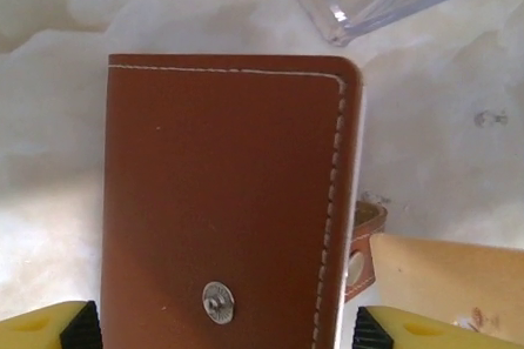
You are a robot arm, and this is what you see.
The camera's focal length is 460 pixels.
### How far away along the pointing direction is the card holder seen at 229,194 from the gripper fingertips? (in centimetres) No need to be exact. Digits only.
1

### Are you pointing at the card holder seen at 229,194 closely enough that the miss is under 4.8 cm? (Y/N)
Y.

